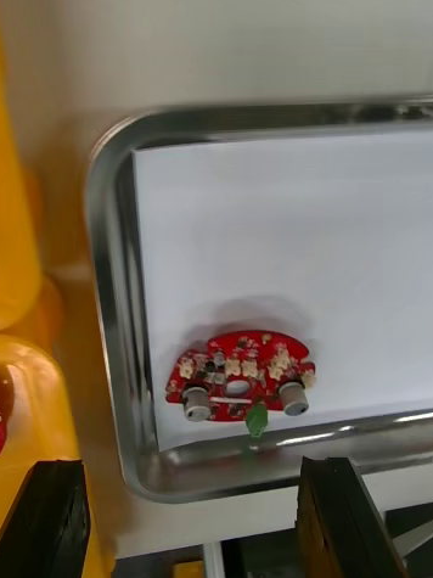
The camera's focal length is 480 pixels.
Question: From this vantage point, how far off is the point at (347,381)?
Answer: The depth is 0.338 metres.

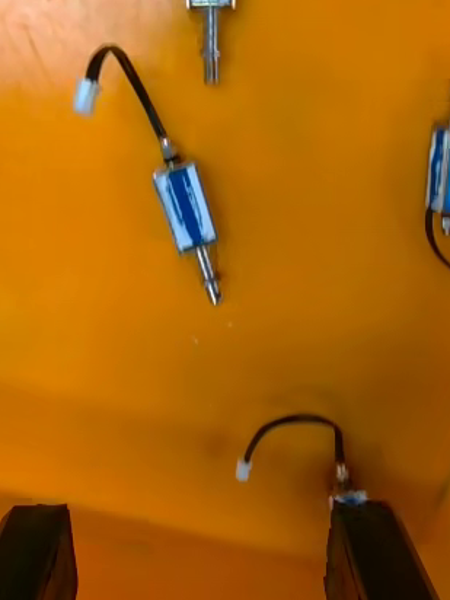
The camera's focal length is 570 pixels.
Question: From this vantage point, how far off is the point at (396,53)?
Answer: The depth is 0.189 metres.

